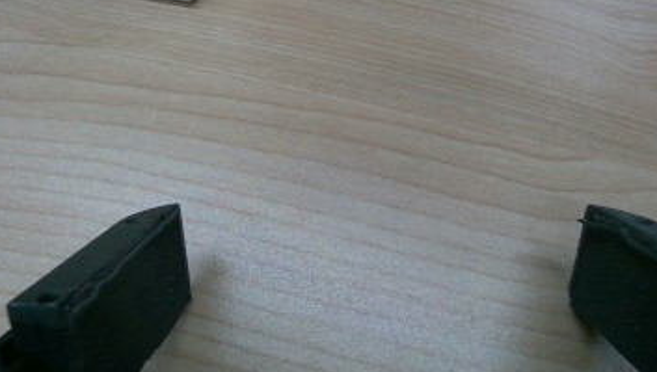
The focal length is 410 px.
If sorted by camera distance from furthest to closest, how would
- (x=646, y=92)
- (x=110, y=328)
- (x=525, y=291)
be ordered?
(x=646, y=92)
(x=525, y=291)
(x=110, y=328)

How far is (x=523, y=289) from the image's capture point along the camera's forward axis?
98 mm

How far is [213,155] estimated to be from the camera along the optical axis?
118mm

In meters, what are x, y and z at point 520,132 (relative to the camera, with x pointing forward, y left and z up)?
(0.118, -0.057, 0.016)

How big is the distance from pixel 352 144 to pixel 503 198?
0.146 feet

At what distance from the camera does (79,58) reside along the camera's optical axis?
13.5 centimetres

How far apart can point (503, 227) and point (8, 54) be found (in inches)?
6.46

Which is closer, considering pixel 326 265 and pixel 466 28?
pixel 326 265

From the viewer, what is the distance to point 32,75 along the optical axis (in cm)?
13.3

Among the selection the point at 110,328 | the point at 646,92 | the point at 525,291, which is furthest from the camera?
the point at 646,92

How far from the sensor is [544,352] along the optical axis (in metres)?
0.09

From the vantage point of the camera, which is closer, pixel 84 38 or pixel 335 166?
pixel 335 166

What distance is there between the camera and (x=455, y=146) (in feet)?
0.38

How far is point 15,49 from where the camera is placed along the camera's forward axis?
0.14 metres

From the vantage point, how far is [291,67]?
131mm

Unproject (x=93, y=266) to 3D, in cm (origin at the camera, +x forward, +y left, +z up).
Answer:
(6.1, 3.5, -1.2)

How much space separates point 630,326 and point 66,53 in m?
0.17

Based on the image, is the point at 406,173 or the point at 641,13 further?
the point at 641,13

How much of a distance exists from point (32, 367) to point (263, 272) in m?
0.05

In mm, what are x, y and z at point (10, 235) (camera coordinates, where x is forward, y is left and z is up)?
(108, 83, -13)

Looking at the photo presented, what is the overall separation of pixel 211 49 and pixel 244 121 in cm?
3.2

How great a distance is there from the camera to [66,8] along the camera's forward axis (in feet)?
0.48

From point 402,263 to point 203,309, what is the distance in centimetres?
5.0
